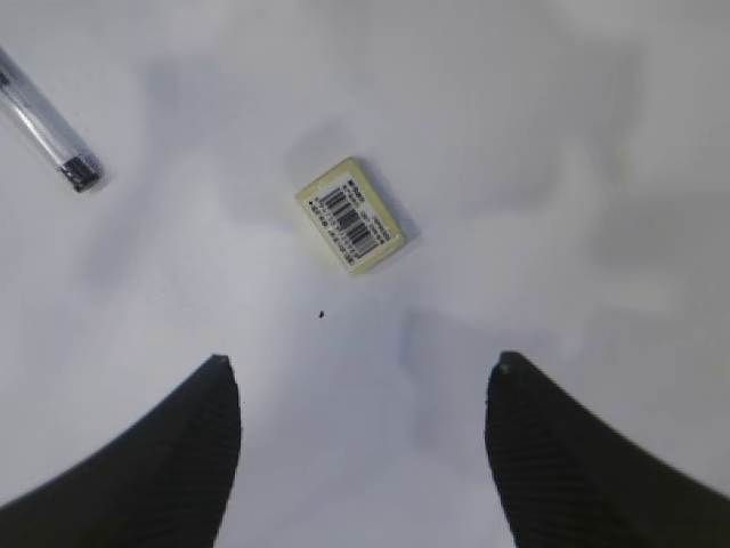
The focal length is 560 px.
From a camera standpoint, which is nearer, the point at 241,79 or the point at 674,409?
the point at 241,79

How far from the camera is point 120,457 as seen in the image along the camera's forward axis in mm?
79

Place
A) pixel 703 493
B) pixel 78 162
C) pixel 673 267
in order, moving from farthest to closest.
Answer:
pixel 673 267 > pixel 78 162 > pixel 703 493

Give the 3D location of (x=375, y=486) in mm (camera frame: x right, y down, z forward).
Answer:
(3, 84, 203)

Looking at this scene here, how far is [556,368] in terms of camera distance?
19.8 centimetres

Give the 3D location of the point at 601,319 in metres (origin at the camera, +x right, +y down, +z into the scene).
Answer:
(0.081, 0.023, 0.195)

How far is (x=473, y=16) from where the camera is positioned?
0.575 ft

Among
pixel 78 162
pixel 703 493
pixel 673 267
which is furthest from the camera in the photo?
pixel 673 267

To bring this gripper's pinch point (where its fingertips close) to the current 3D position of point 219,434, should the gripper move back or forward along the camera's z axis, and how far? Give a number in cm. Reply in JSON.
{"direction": "back", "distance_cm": 1.9}

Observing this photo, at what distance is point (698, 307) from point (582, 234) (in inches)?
1.96

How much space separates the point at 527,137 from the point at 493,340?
7.0cm

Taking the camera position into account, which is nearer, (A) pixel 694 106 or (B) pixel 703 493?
(B) pixel 703 493

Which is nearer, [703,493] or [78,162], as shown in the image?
[703,493]

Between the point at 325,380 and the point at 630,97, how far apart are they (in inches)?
5.42

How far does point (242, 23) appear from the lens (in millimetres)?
172

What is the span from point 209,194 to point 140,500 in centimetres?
12.4

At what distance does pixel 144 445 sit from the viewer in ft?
0.268

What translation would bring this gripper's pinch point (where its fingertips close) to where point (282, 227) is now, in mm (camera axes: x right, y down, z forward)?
(-27, -34, 63)

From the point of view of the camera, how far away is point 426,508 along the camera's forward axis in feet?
0.673

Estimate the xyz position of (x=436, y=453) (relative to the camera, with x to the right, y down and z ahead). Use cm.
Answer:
(2.5, 7.2, 20.1)

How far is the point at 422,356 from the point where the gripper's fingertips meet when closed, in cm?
7.7

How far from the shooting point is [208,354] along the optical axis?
191 millimetres

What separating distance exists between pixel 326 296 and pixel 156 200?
63 mm

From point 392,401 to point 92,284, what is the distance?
0.108 m

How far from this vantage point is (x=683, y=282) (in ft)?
0.638

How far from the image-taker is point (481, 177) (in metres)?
0.184

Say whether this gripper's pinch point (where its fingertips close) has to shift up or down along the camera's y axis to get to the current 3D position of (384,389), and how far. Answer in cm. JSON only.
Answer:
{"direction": "down", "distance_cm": 2.2}
